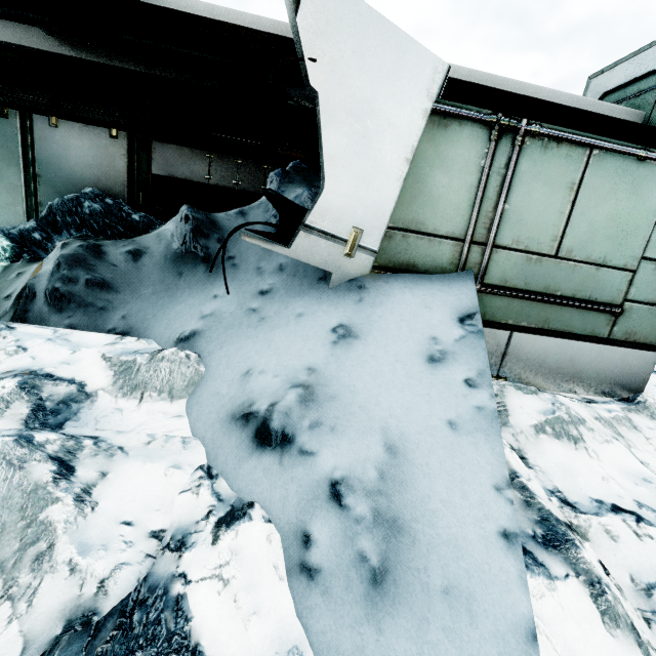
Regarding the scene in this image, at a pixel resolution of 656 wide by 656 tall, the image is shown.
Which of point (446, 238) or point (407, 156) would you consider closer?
point (407, 156)

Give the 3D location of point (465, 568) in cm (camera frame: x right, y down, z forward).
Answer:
(57, 100, 137)

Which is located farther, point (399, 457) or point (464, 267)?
point (464, 267)

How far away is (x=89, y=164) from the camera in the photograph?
19.8 feet

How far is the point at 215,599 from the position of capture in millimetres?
1342

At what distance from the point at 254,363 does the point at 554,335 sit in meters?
3.08

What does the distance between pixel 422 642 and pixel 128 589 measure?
3.86 feet

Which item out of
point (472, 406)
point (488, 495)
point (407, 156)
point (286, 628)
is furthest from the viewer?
point (407, 156)

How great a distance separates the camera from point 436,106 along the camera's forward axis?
2758 millimetres

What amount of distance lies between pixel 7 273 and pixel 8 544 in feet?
14.8

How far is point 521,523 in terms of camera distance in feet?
6.45

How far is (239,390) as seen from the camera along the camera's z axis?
7.68 feet

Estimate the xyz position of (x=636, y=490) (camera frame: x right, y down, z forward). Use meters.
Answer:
(2.15, 1.13, 2.29)

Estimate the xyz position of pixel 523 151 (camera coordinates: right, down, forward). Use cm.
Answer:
(174, -157, 292)

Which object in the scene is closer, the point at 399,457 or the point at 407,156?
the point at 399,457

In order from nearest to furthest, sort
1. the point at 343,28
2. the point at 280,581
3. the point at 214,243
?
the point at 280,581
the point at 343,28
the point at 214,243

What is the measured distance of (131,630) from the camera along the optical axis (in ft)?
3.73

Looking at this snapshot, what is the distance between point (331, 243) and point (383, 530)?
2.18 m

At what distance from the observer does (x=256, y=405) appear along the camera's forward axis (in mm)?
2082

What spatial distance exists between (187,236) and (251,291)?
135cm

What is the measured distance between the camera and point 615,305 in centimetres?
341

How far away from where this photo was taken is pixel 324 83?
2.44m

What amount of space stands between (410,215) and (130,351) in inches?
107
